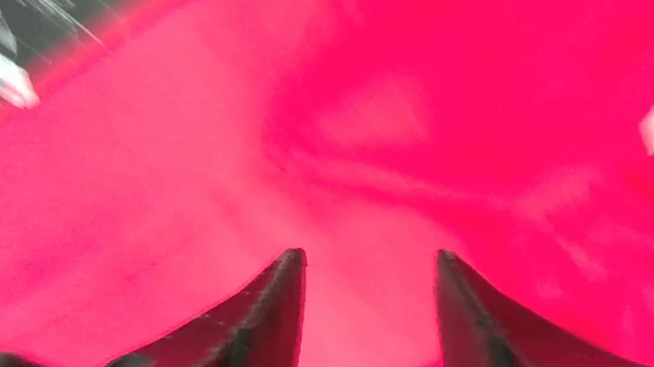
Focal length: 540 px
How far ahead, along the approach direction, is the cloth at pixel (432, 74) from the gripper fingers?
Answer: approx. 0.119m
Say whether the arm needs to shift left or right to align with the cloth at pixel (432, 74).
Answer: right
